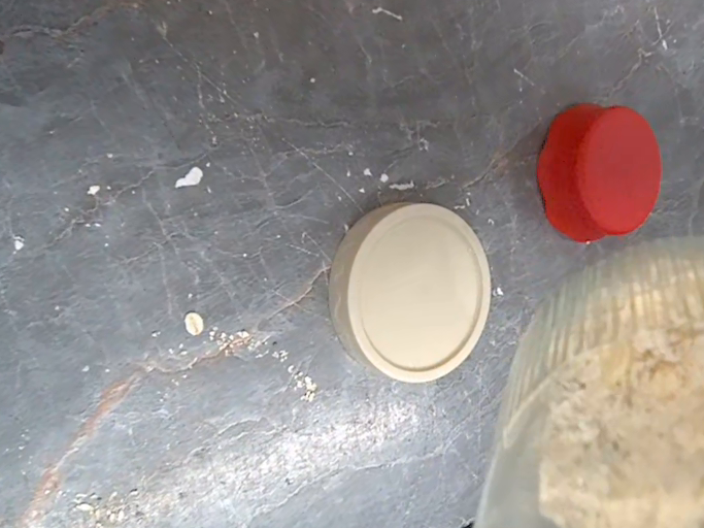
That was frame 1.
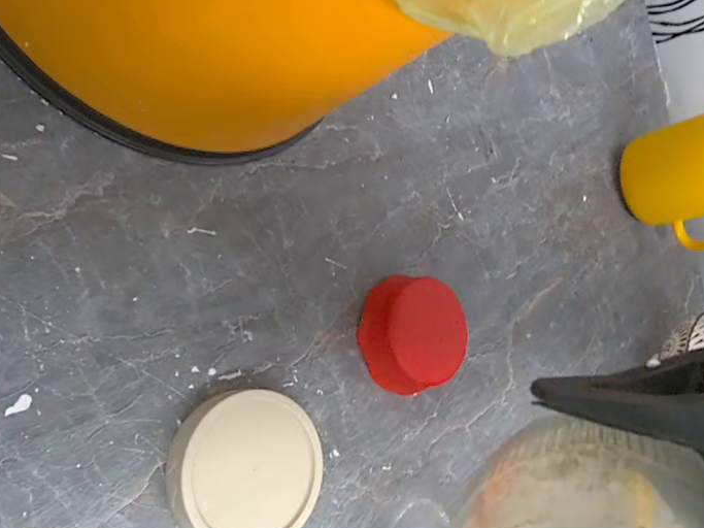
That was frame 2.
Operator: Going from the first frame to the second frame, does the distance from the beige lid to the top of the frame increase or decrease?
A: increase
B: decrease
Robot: A
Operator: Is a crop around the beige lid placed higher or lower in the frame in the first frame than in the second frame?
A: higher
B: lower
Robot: A
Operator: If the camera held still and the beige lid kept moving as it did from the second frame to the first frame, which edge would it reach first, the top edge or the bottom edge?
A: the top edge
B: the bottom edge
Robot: A
